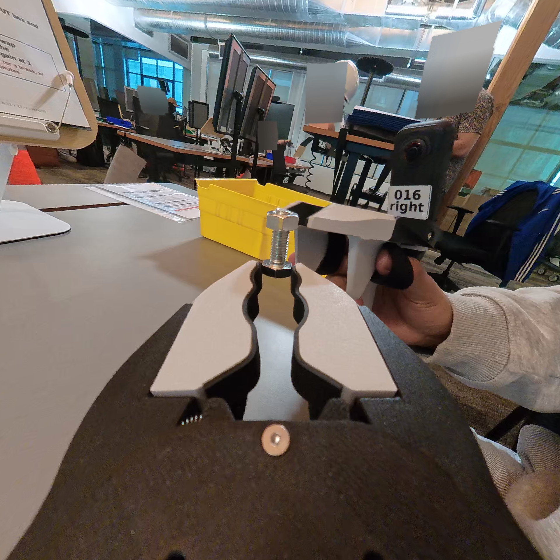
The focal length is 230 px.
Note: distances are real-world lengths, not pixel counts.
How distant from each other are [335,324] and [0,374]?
9.32 inches

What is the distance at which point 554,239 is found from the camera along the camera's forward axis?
11.807ft

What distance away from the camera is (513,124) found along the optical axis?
4.566 m

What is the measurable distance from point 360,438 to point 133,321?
9.73 inches

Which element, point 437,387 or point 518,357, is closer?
point 437,387

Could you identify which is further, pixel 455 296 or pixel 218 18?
pixel 218 18

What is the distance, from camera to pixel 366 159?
2.239 m

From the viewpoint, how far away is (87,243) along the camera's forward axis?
0.345 metres

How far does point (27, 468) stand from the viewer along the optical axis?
128 mm

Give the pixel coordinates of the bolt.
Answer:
[280, 239]

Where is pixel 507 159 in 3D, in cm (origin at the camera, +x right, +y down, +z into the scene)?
(459.6, -244.1, 474.4)

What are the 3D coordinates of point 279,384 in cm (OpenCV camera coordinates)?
(0.0, 9.3, 20.9)

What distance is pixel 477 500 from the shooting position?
0.147ft

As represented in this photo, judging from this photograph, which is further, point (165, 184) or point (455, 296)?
point (165, 184)

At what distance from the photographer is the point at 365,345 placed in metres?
0.076

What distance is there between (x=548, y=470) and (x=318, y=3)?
539.7cm

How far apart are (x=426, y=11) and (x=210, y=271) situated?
16.014 ft

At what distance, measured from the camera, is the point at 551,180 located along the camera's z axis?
439.9 cm
